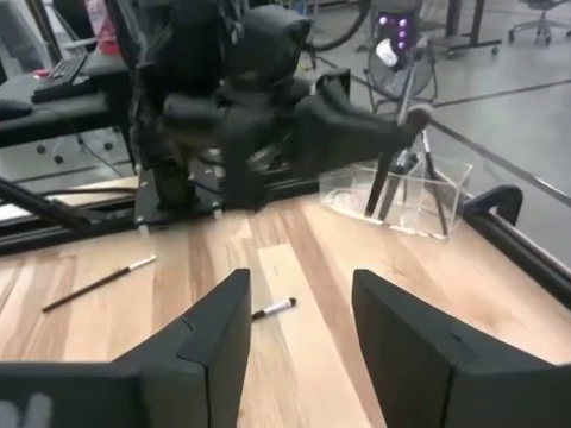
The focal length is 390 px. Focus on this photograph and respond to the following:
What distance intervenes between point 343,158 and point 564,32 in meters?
5.880

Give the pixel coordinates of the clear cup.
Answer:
(406, 189)

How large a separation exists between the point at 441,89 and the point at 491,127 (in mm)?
925

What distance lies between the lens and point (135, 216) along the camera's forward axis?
0.525 metres

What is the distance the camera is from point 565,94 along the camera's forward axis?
10.552ft

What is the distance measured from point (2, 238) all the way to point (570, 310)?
0.694m

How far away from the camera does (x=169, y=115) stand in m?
0.308

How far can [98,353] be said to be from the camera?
36.9 cm

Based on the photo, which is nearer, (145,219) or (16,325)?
(16,325)

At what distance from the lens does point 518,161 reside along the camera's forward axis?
2.373 m

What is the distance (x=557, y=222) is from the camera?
1.856 metres

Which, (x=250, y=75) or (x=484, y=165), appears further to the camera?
(x=484, y=165)

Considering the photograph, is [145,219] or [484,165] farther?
[484,165]

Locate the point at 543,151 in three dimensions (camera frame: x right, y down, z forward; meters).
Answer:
(1.581, -0.385, 2.444)

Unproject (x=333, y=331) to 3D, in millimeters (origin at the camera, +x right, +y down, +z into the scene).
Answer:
(46, 113, 376)

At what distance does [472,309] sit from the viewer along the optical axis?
38.7 cm

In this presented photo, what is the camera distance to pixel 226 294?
0.286 feet

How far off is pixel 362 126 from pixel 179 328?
22.2 cm
